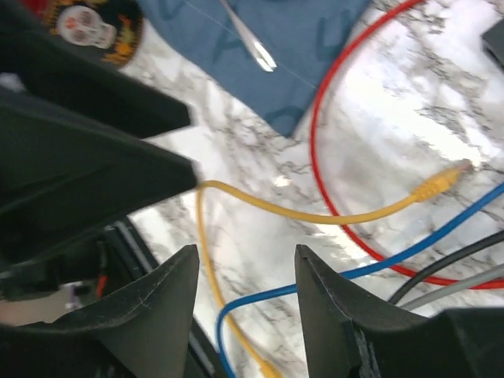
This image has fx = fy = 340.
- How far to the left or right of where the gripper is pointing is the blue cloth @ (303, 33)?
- 4.6 cm to the right
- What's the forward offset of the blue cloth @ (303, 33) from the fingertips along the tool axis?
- 21.6 cm
